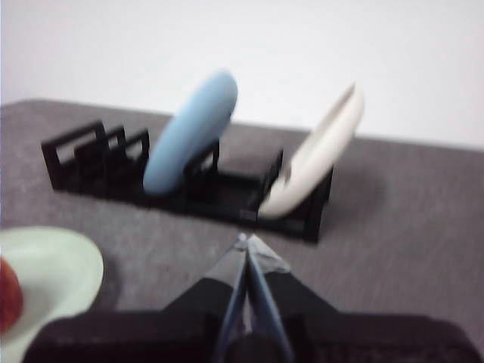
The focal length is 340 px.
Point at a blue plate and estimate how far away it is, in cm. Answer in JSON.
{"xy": [193, 132], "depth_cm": 36.9}
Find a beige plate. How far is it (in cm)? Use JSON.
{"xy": [318, 155], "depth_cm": 30.3}
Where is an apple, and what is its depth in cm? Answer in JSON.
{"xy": [8, 296], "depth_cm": 28.2}
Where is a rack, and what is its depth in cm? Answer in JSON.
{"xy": [99, 167], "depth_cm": 52.1}
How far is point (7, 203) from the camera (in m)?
0.475
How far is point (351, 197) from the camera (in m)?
0.509
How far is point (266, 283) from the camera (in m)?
0.093
